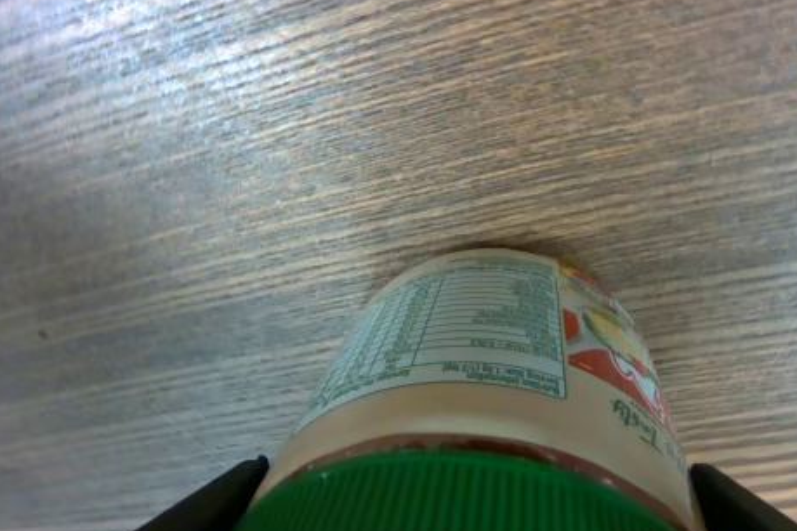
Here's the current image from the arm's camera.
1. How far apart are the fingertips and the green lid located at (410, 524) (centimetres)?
4.2 cm
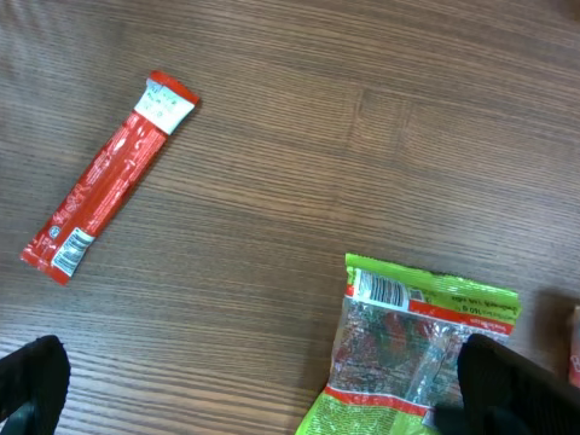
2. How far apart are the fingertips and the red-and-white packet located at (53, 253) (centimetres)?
20.9 cm
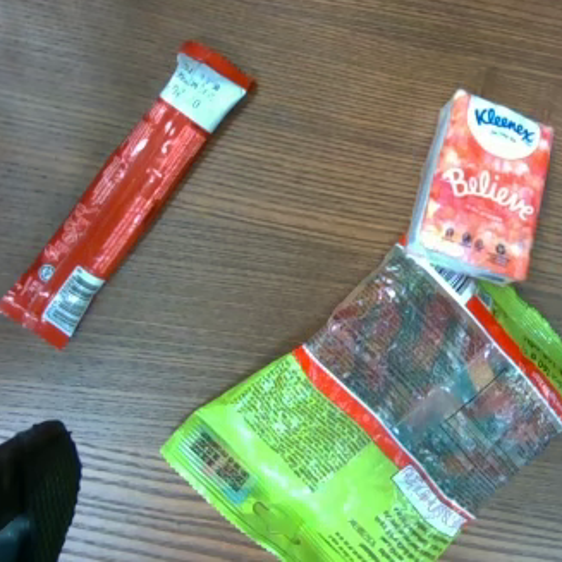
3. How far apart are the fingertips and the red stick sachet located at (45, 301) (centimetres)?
21.1 cm
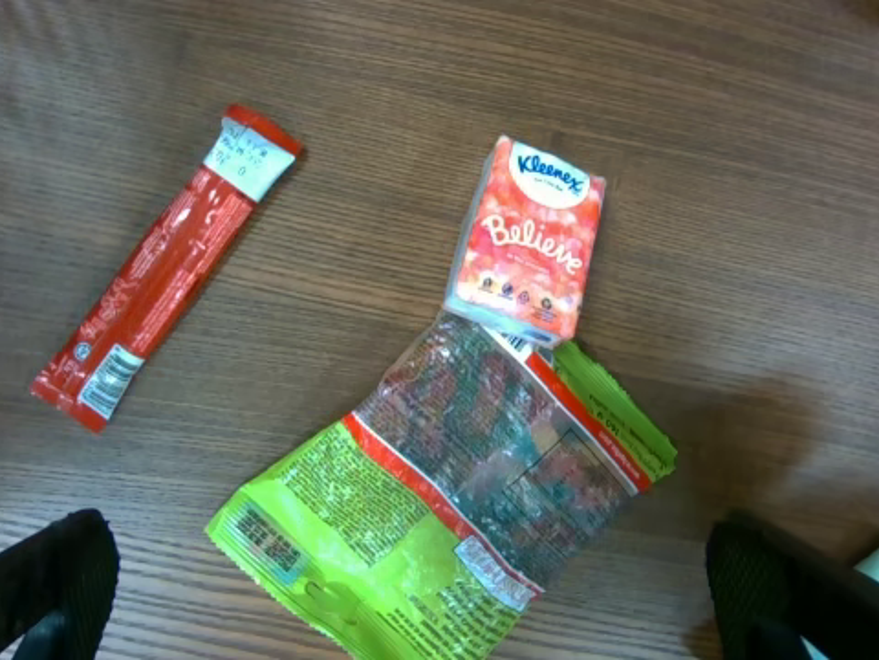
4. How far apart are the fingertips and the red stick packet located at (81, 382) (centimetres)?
21.1 cm
